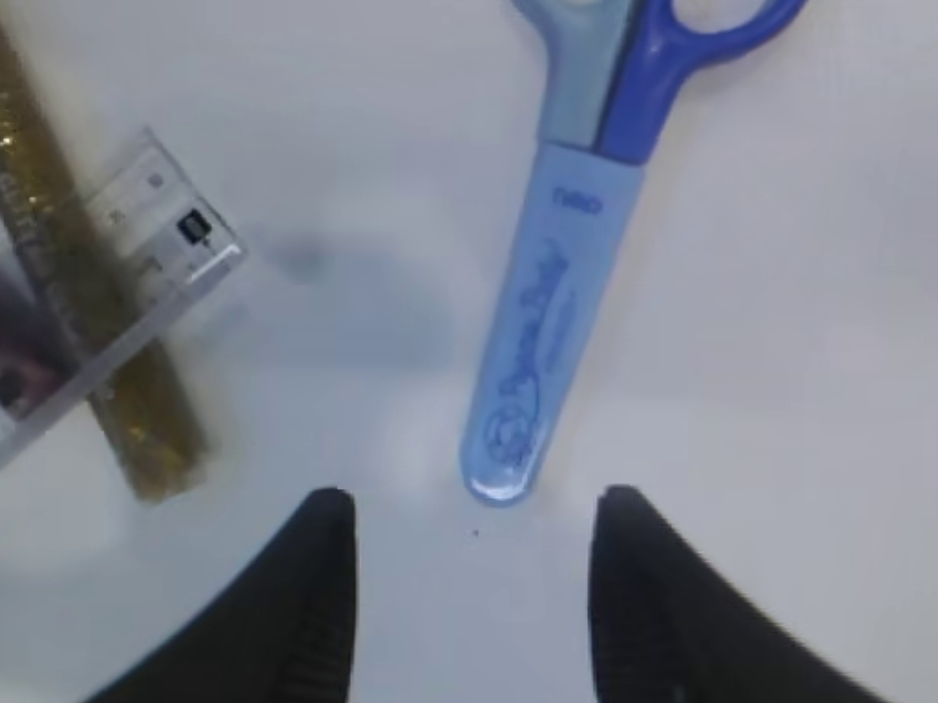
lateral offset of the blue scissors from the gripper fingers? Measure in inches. 1.0 inches right
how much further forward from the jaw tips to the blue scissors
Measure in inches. 2.4 inches
